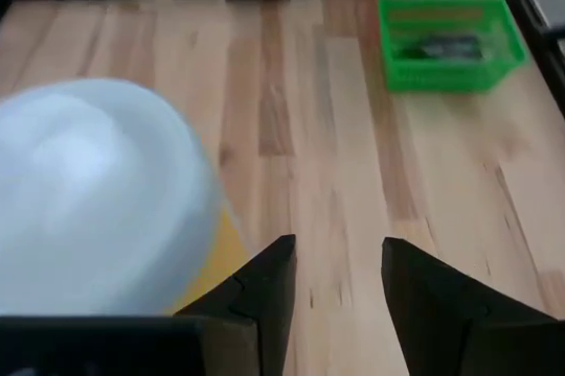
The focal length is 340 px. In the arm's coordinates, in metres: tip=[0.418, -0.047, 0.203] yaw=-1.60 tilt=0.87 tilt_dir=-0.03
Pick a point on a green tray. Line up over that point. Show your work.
Green tray: at (416, 20)
Spot straight below the gripper: (318, 331)
Offset right in the image ≈ 0.130 m
Offset up in the image ≈ 0.369 m
Image right, in the arm's axes = (cos(yaw), sin(yaw)) = (cos(-1.60), sin(-1.60)) = (-0.029, -1.000)
Image up, in the arm's axes = (-sin(yaw), cos(yaw)) = (1.000, -0.029)
Move = offset right × image right + offset up × image up = 0.130 × (-0.029, -1.000) + 0.369 × (1.000, -0.029) = (0.365, -0.141) m
Target = tip + move = (0.418, -0.047) + (0.365, -0.141) = (0.783, -0.188) m
Length of the move = √(0.365² + (-0.141)²) = 0.391 m
Lined up before moving (within 0.02 m)? 0.391 ≥ 0.02, so no
